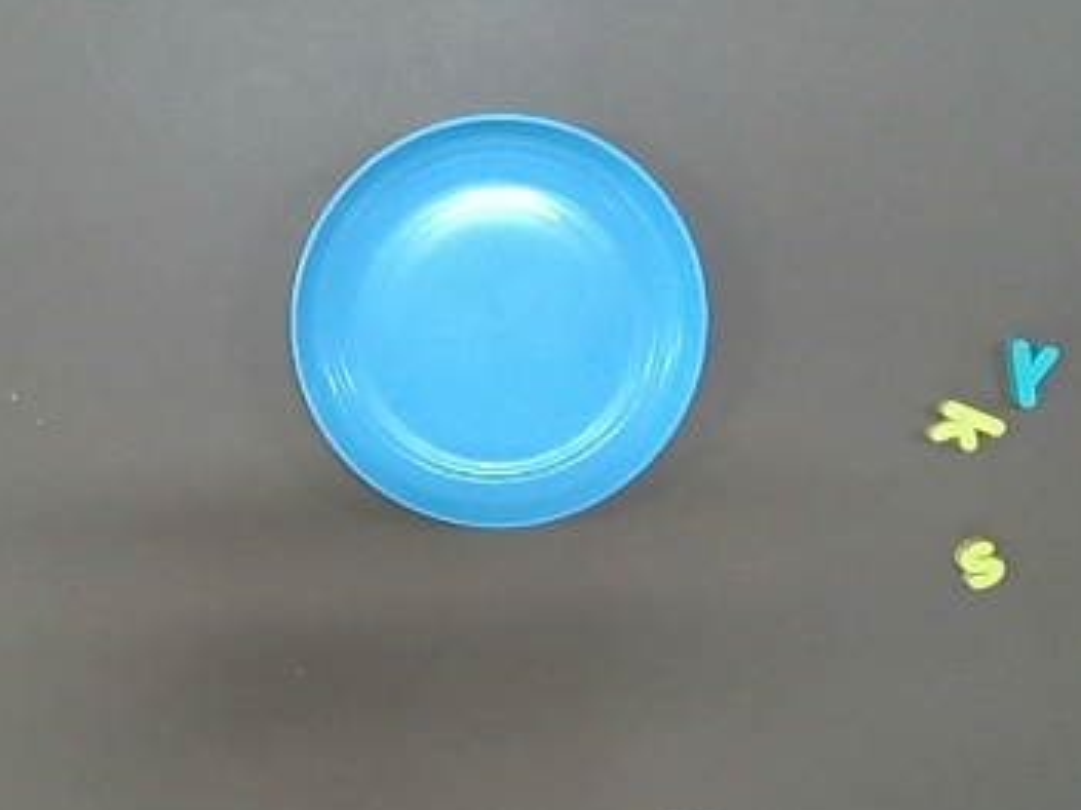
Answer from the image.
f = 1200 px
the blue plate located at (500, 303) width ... 19.7 cm
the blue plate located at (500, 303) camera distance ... 58.4 cm
